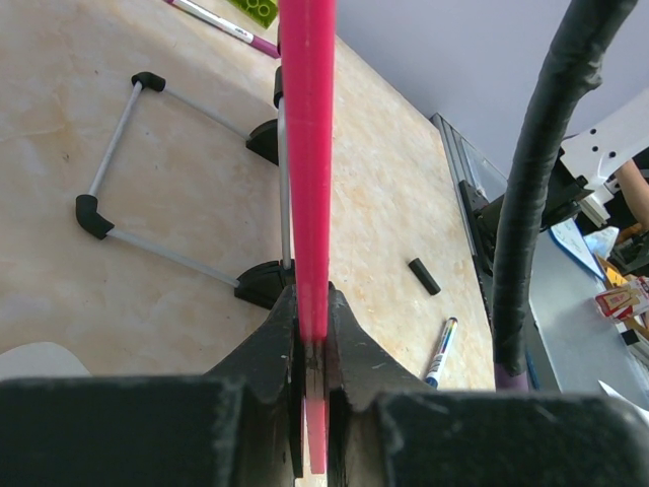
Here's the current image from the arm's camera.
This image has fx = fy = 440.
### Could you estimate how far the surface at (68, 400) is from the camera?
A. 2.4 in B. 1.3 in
B

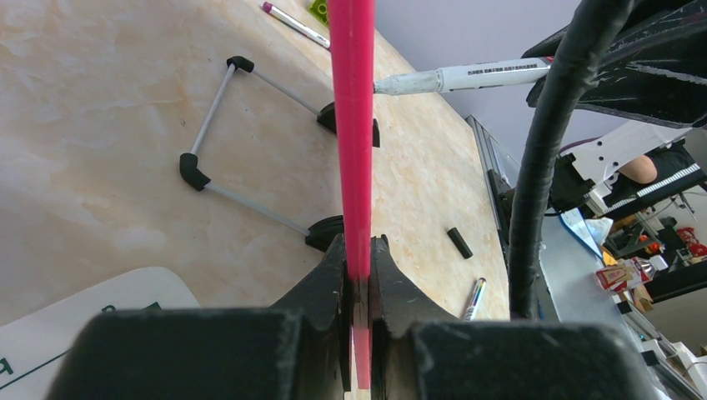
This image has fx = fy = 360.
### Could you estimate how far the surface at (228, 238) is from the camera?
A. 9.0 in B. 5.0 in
A

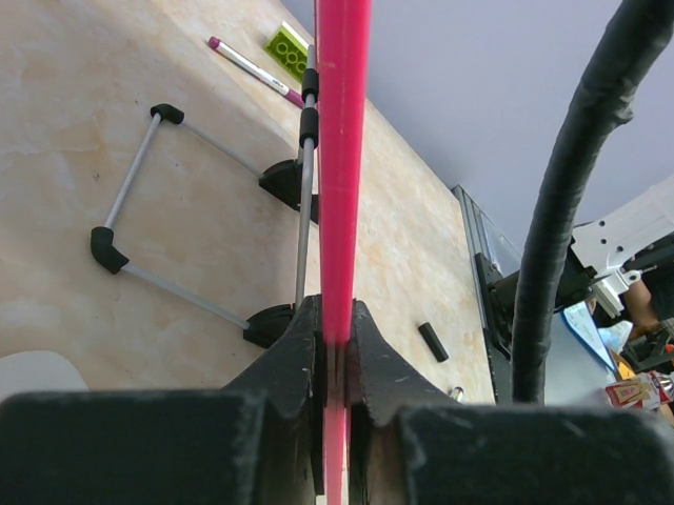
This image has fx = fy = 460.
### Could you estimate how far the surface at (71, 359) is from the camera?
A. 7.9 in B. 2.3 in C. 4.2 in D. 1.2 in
A

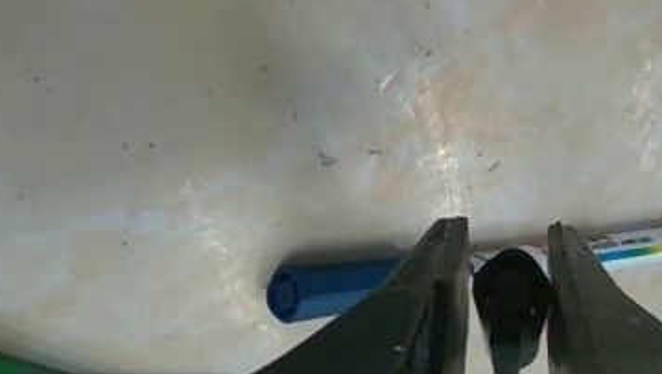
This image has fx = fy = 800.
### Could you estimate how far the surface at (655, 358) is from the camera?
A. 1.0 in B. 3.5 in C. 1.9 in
B

